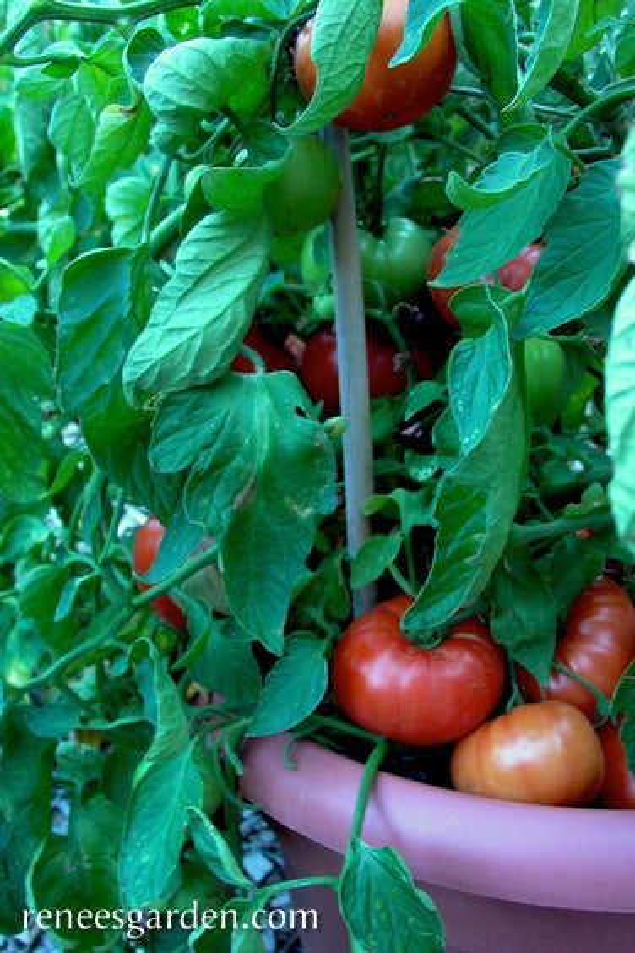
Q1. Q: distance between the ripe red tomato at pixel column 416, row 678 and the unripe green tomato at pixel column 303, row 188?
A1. 0.256 meters

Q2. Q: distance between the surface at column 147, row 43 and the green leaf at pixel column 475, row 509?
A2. 0.264 meters

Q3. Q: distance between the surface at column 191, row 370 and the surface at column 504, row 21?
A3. 0.202 meters

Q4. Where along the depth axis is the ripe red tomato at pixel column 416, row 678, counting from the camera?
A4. 0.742 meters

